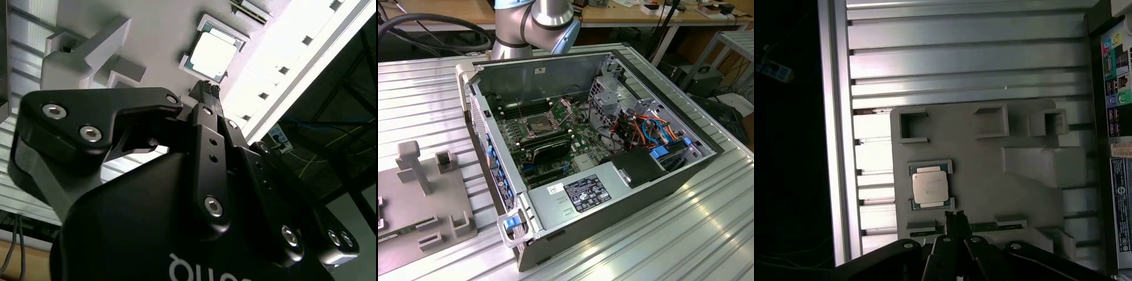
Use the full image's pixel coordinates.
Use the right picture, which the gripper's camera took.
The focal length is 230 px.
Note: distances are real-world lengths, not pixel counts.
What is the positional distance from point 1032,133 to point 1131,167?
128mm

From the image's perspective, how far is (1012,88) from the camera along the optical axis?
1.015 ft

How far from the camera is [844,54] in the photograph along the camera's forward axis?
0.304 metres

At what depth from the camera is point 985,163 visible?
0.301 m

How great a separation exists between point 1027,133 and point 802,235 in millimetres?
1242

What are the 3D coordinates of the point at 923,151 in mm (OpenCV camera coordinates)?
(-25, 8, 299)

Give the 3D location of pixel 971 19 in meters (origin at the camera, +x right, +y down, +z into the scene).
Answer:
(0.038, -0.168, 0.309)

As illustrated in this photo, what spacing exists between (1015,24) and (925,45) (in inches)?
4.94

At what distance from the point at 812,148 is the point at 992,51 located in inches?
43.04

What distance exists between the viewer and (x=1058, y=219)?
30.3cm

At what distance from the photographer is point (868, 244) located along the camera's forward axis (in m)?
0.303

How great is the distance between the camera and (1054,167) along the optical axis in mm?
164

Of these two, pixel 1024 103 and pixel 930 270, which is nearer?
pixel 930 270

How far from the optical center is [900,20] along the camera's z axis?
12.08 inches

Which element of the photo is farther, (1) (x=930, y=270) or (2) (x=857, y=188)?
(2) (x=857, y=188)

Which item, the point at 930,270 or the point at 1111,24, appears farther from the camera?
the point at 1111,24

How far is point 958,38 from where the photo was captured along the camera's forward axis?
0.308 meters
